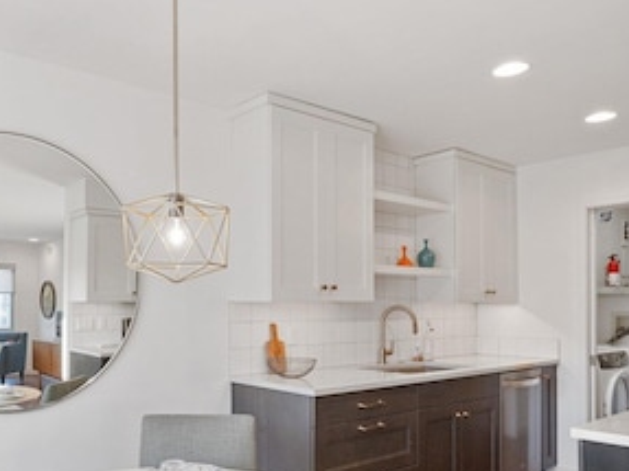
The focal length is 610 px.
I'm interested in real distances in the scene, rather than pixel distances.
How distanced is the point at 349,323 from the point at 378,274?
15.3 inches

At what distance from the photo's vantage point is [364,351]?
4.06m

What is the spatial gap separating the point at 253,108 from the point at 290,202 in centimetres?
52

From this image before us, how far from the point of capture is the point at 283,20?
2404mm

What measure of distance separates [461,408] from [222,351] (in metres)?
1.52

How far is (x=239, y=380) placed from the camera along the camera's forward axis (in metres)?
3.17

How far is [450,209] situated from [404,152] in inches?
19.6

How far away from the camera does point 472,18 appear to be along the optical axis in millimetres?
2482

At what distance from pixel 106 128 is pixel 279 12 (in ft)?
3.30

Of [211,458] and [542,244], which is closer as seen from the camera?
[211,458]

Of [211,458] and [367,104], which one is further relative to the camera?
[367,104]

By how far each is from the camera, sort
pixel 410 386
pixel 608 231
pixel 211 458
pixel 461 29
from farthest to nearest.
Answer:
pixel 608 231, pixel 410 386, pixel 461 29, pixel 211 458

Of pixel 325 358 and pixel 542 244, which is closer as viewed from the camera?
pixel 325 358

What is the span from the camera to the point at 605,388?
4583 mm

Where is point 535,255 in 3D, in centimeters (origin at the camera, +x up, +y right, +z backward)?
(-18, 158, -474)

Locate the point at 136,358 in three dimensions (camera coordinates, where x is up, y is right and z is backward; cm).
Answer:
(-59, -85, -278)

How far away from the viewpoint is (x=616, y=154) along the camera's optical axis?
14.6 feet

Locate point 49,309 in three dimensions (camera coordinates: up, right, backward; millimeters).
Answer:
(-324, -1156, -2501)

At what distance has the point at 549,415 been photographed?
14.7 ft

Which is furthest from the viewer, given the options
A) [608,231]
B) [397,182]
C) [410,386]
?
[608,231]

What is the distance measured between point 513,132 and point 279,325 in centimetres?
186

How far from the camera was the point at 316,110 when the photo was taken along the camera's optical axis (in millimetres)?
3371

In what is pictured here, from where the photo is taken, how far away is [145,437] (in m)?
2.15
